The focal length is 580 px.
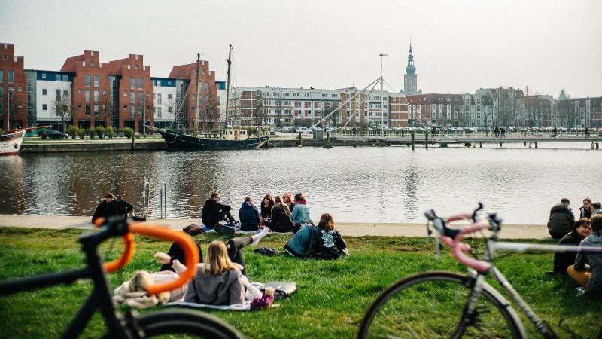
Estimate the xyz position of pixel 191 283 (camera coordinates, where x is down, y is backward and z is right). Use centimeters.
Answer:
(149, -755, -143)

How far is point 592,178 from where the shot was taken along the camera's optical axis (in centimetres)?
4391

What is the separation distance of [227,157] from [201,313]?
234 ft

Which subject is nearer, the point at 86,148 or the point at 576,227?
the point at 576,227

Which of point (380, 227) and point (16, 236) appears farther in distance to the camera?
point (380, 227)

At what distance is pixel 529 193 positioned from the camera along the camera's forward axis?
115 feet

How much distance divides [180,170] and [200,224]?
34360 mm

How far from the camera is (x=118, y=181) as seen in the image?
4131 centimetres

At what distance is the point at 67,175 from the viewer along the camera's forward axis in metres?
45.5

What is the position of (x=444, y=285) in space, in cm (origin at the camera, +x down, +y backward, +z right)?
(75, -375, 93)

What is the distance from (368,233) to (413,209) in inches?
557

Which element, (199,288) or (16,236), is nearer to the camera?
(199,288)

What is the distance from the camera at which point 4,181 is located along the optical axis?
1604 inches

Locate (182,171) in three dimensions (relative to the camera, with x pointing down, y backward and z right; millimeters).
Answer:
(168, -51594, -10589)

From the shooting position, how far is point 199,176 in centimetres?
4719

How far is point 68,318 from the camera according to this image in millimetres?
6086

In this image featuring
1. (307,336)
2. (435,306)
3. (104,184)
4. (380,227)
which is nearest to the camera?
(435,306)

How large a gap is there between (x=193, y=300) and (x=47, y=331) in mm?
2433

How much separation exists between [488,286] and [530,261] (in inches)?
303

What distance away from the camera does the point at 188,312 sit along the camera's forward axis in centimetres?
248

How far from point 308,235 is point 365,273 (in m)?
2.46

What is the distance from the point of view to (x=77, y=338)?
2.48 meters

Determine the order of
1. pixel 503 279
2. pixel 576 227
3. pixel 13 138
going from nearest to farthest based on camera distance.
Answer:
pixel 503 279 < pixel 576 227 < pixel 13 138
